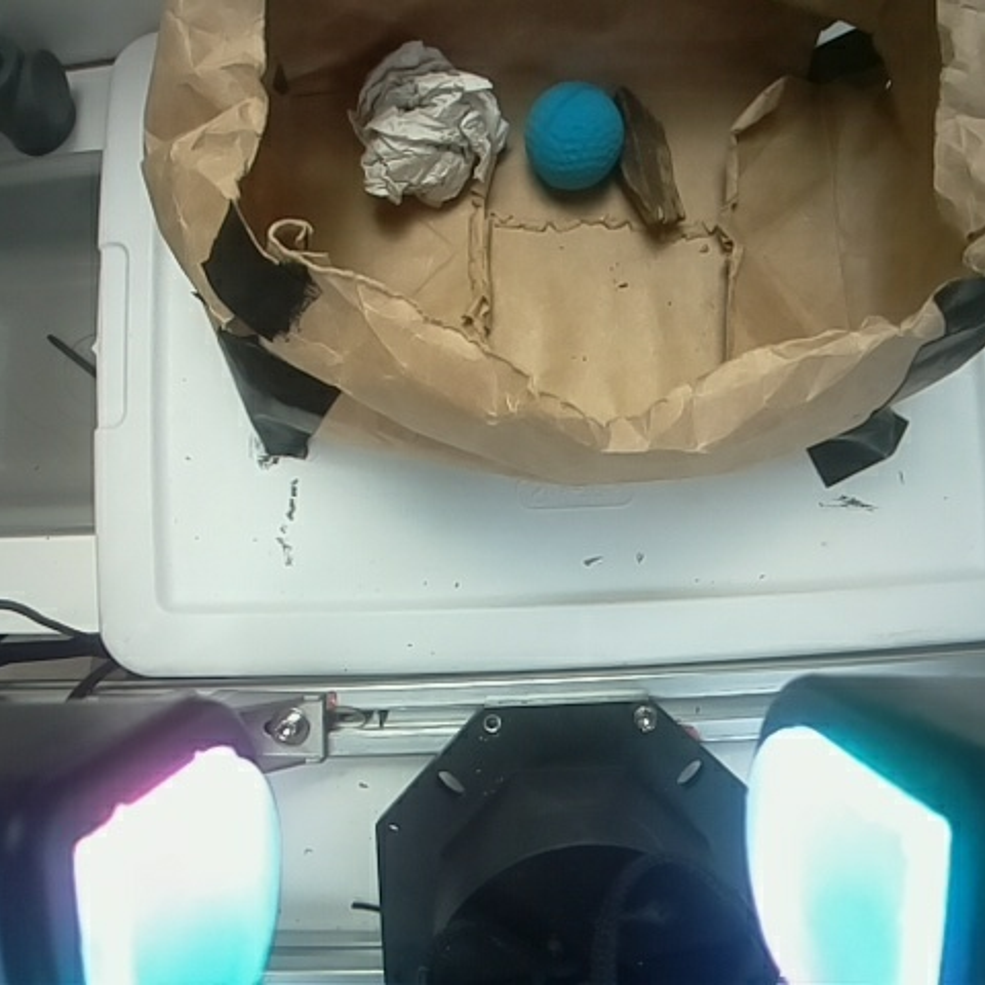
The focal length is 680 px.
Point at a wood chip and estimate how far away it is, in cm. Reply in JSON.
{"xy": [647, 173], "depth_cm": 27.9}
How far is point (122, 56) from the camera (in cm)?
31.3
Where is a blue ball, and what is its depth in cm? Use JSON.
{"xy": [573, 138], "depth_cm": 26.3}
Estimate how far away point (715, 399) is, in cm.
18.5
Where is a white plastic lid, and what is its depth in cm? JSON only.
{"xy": [581, 557], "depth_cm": 28.9}
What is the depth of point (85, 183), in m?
0.326
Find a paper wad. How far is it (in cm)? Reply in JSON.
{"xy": [425, 122], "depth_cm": 25.8}
